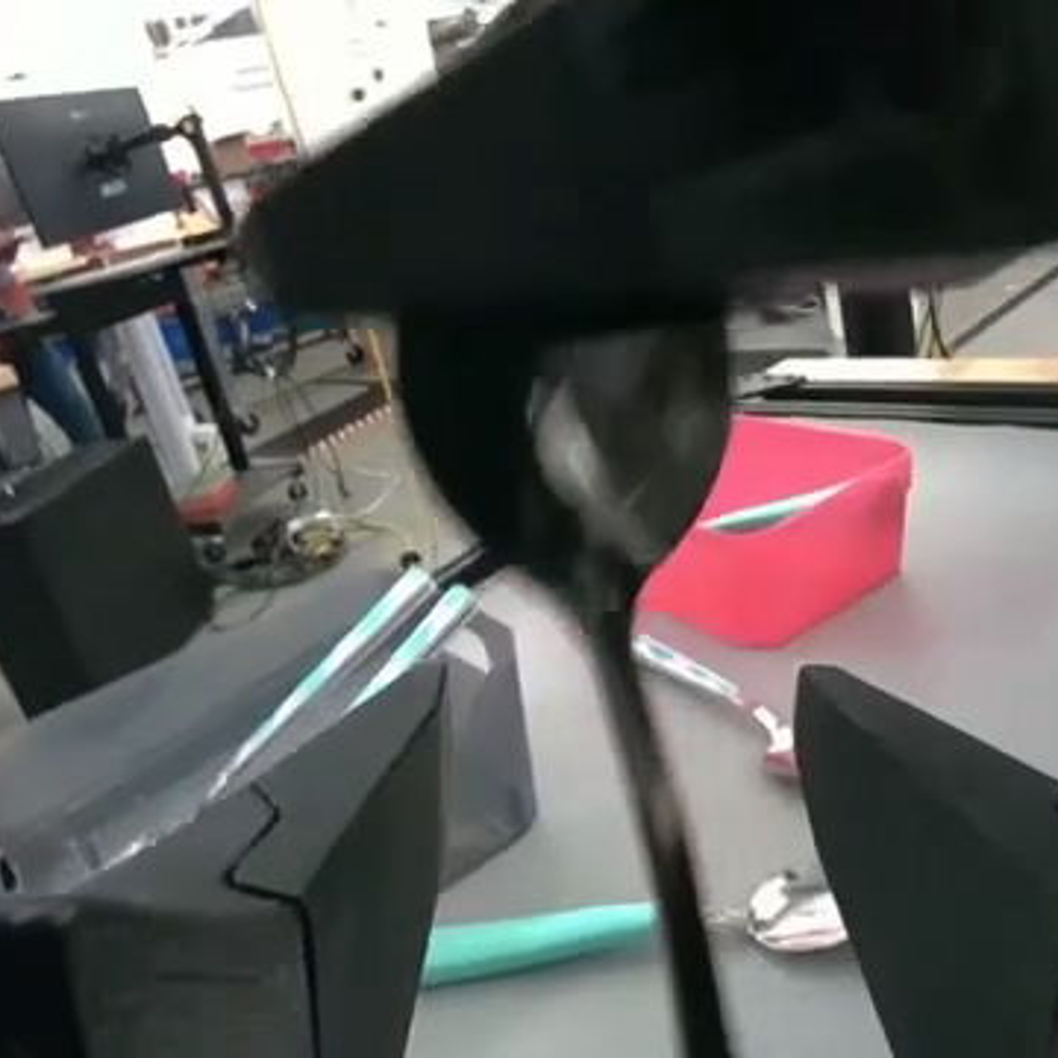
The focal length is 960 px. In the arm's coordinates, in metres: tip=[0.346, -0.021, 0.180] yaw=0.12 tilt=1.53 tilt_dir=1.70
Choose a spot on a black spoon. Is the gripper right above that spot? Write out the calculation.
Black spoon: at (562, 401)
Where the gripper would land: (628, 703)
Gap right in the picture ≈ -0.002 m
Gap up in the picture ≈ 0.001 m
Picture right, in the arm's axes = (cos(yaw), sin(yaw)) = (cos(0.12), sin(0.12)) = (0.993, 0.120)
Picture up, in the arm's axes = (-sin(yaw), cos(yaw)) = (-0.120, 0.993)
Move = gap right × picture right + gap up × picture up = -0.002 × (0.993, 0.120) + 0.001 × (-0.120, 0.993) = (-0.002, 0.001) m
Target = tip + move = (0.346, -0.021) + (-0.002, 0.001) = (0.344, -0.020) m
Distance to move = √((-0.002)² + 0.001²) = 0.002 m
Lined up (within 0.02 m)? 0.002 < 0.02, so yes
